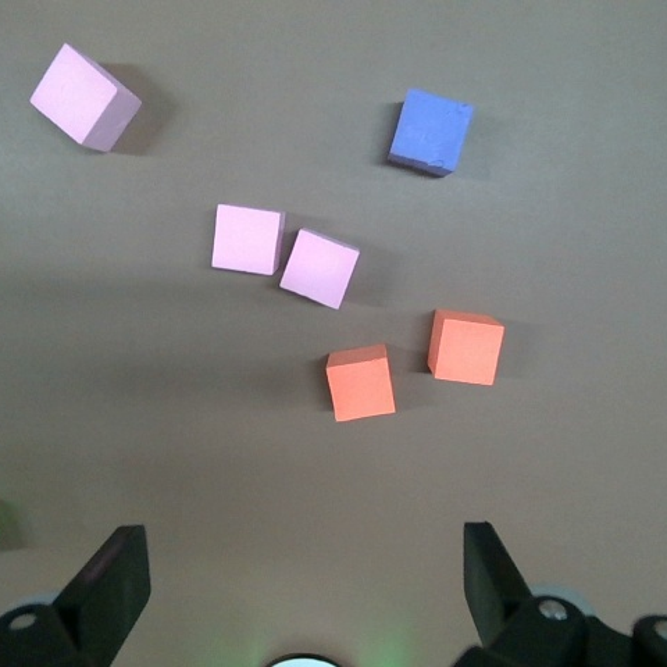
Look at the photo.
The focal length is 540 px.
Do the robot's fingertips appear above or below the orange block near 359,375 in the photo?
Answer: Below.
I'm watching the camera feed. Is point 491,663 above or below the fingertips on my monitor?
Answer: Below.
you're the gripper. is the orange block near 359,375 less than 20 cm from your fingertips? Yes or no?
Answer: No.
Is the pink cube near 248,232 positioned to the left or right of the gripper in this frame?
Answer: left
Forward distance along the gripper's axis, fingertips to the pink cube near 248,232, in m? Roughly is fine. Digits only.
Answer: 0.36
